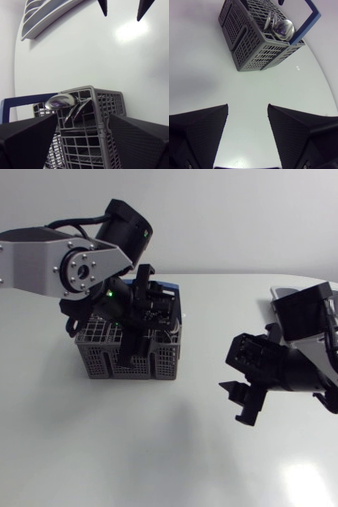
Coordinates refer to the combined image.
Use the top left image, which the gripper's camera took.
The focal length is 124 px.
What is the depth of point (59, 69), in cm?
37.0
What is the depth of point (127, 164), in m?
0.071
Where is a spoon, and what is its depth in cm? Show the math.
Location: (59, 100)
Edges: (45, 104), (75, 98)
Size in the image = √((75 − 45)² + (104 − 98)²) = 31 px
True size ≈ 4.1 cm
Distance from the camera = focal length × true size ÷ size in the image = 124 × 4.1 ÷ 31 = 16.4 cm
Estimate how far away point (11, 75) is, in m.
0.593
